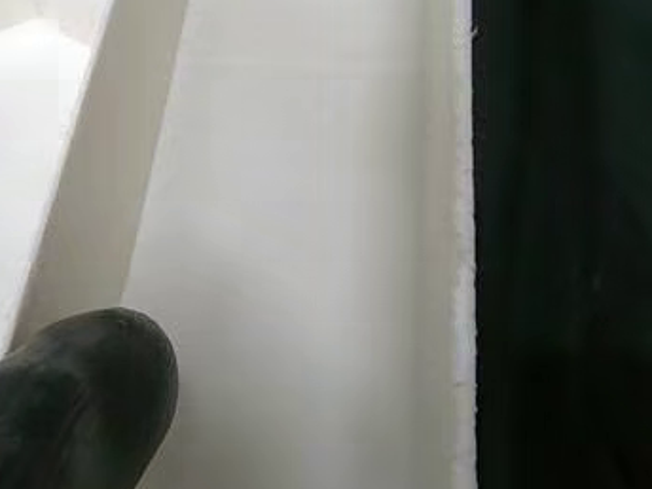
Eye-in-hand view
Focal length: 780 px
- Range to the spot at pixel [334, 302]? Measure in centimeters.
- ~12.5 cm.
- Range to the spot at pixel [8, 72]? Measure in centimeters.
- ~17.8 cm.
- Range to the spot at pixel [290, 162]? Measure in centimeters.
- ~14.6 cm.
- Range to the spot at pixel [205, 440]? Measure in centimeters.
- ~11.4 cm.
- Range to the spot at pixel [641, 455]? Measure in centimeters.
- ~8.7 cm.
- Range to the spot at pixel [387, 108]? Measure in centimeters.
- ~14.6 cm.
